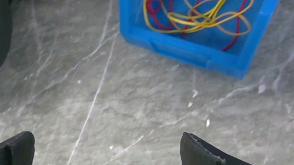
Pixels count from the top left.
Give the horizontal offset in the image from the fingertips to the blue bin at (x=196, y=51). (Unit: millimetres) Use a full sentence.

The horizontal offset in the image from the tool tip to the blue bin at (x=196, y=51) is 94 mm right.

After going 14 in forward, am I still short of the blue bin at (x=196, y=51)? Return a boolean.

False

